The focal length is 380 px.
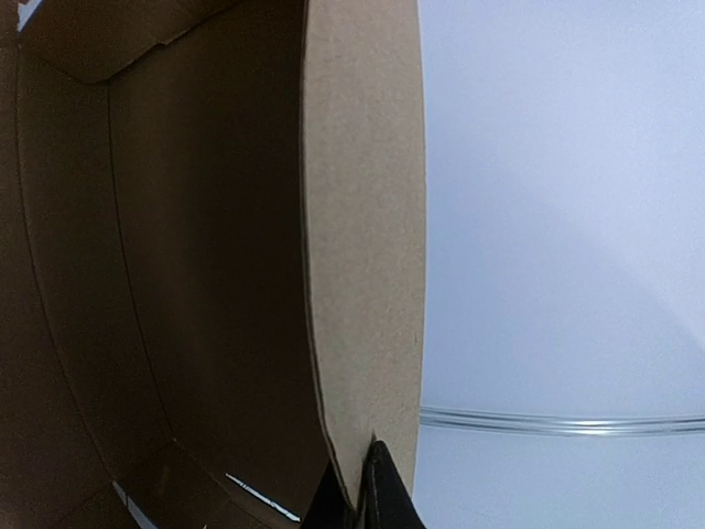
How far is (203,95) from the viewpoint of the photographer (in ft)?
0.588

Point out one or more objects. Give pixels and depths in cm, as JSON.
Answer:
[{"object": "upright cardboard wall", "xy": [364, 220], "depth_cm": 8.2}]

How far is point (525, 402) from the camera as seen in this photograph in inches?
28.02

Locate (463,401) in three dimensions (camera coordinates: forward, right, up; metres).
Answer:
(0.769, 0.241, -0.308)

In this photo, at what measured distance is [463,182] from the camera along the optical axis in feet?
1.987

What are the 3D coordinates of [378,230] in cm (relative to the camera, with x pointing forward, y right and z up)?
(8.9, 0.6, 0.7)

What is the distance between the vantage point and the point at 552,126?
1.693 ft

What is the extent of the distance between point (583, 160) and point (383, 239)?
0.579 metres

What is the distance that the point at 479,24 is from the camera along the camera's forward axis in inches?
19.52

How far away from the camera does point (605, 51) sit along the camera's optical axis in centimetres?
43.4

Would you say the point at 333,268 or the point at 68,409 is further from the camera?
the point at 68,409

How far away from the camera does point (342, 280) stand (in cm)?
7.5

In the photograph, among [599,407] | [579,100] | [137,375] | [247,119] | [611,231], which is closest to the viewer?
[247,119]

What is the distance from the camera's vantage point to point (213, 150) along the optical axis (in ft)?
0.602

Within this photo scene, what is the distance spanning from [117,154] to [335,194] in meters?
0.232

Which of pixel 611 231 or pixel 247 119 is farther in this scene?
pixel 611 231

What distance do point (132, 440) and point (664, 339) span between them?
33.01 inches

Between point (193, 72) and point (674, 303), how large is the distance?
0.788m
